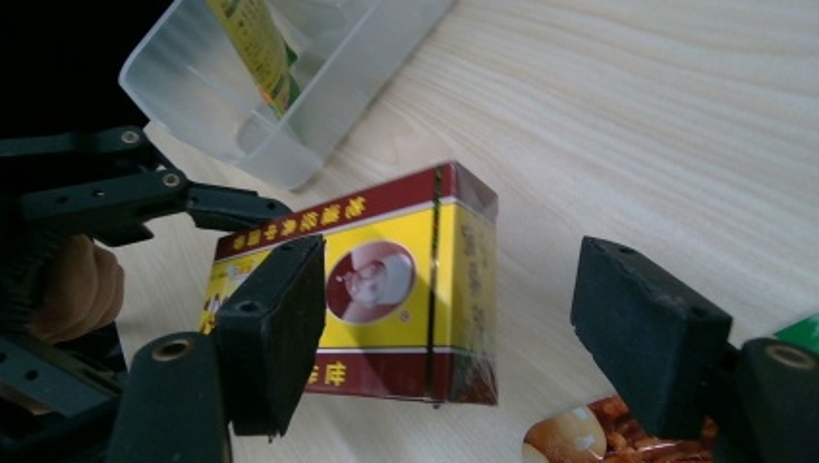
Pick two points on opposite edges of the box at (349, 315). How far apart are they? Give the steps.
Actual size ≈ 5.9 cm
Endpoints: (349, 195), (349, 394)
Size in pixels = 394 − 195 = 199 px
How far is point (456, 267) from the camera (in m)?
0.11
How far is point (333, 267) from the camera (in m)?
0.13
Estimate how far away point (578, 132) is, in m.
0.21
